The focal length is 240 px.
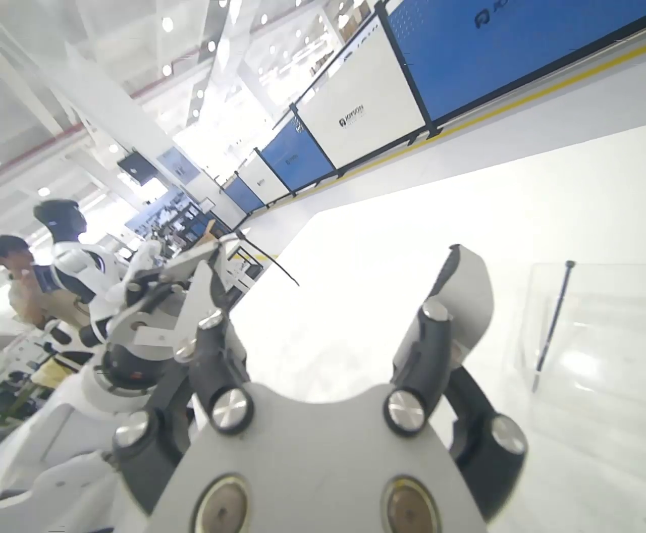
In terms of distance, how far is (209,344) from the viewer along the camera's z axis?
73mm

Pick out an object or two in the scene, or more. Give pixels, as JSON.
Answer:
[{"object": "clear tray", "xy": [595, 353]}]

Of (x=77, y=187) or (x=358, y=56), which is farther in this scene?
(x=77, y=187)

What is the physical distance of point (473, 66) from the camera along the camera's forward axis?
169.0cm

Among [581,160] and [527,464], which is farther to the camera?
[581,160]

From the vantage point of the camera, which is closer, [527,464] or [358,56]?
[527,464]

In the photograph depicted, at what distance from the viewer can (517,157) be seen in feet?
4.233

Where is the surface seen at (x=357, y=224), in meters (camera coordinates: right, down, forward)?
(0.072, -0.068, 0.527)

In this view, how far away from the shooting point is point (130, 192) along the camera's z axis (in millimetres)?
4888

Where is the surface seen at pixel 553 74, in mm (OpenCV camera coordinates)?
(1512, -1206, 1526)

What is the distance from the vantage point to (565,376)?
16.3 cm

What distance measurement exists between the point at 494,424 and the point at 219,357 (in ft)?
0.281

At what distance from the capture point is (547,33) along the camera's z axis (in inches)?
55.22

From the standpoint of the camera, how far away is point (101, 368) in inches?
8.10

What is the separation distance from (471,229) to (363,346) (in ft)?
0.700

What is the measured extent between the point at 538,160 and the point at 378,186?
1.892m

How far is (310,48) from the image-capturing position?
515.2 cm

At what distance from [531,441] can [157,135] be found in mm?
4996
